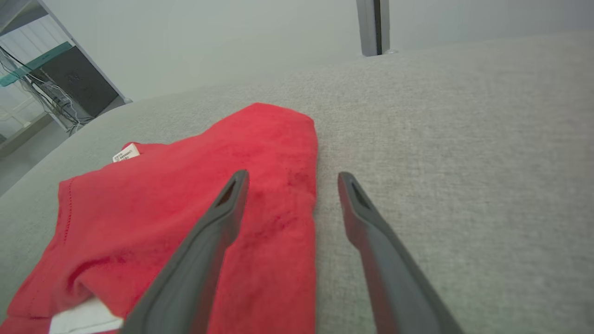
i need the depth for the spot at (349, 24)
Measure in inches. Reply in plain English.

Relative to the camera, the spot at (349, 24) sits at a depth of 20.6 inches.

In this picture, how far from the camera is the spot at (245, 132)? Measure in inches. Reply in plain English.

Seen from the camera, the spot at (245, 132) lies at a depth of 5.9 inches.

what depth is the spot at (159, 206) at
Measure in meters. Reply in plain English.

In camera coordinates, the spot at (159, 206) has a depth of 0.136 meters.

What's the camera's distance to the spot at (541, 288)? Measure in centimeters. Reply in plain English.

The depth of the spot at (541, 288) is 8.6 centimeters.

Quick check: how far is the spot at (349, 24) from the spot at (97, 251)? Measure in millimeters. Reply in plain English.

The straight-line distance between the spot at (349, 24) and the spot at (97, 251) is 598 millimeters.

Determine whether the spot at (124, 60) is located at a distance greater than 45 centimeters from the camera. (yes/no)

Yes

